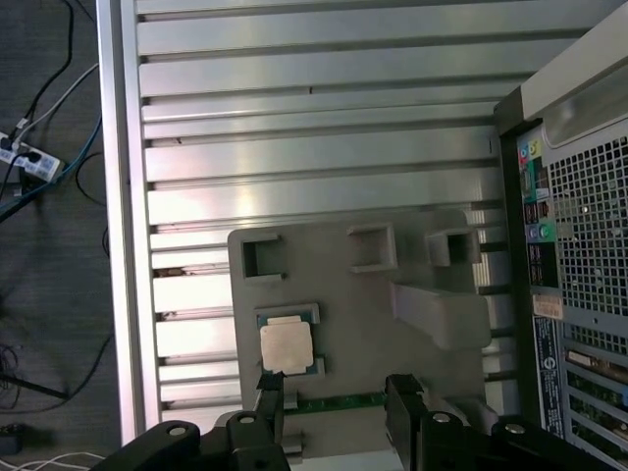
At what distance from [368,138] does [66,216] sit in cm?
113.0

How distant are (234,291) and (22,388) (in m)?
1.199

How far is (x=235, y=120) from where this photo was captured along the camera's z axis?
14.05 inches

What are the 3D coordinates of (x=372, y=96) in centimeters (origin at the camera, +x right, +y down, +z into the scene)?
(5.5, -13.4, 36.1)

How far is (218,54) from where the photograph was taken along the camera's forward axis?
36.1 centimetres

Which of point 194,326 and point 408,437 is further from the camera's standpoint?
point 194,326

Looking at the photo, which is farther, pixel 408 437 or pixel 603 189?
pixel 603 189

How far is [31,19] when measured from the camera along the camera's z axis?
3.887 feet

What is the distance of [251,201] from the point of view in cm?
35.4

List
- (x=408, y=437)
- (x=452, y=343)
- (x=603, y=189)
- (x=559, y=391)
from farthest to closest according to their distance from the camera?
(x=559, y=391) → (x=603, y=189) → (x=452, y=343) → (x=408, y=437)

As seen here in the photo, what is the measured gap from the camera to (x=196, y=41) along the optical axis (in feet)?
1.177

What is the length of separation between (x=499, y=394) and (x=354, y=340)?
145mm

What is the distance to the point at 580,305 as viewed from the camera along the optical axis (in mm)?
279

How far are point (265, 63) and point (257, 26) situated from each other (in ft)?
0.120

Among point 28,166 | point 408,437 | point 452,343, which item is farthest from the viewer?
point 28,166

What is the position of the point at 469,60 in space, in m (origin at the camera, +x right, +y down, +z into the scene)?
(0.147, -0.170, 0.363)

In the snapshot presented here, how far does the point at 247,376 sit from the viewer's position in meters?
0.340

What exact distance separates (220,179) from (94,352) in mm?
1052

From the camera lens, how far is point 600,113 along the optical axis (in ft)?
0.815

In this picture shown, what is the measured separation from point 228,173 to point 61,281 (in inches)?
41.98

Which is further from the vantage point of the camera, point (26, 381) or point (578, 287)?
point (26, 381)

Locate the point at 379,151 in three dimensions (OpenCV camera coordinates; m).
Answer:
(0.061, -0.082, 0.359)

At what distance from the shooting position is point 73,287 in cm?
115.4
